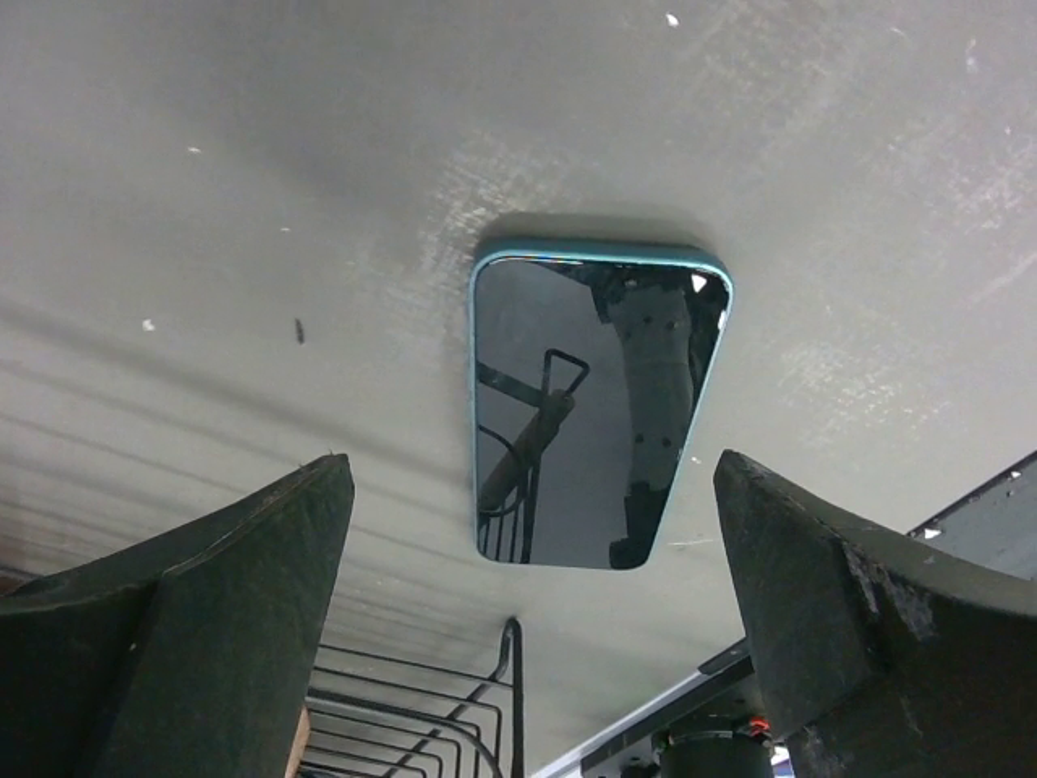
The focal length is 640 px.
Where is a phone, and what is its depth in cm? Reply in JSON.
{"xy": [595, 336], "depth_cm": 18.3}
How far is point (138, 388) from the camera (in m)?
0.209
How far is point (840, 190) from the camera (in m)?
0.159
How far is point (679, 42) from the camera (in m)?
0.137
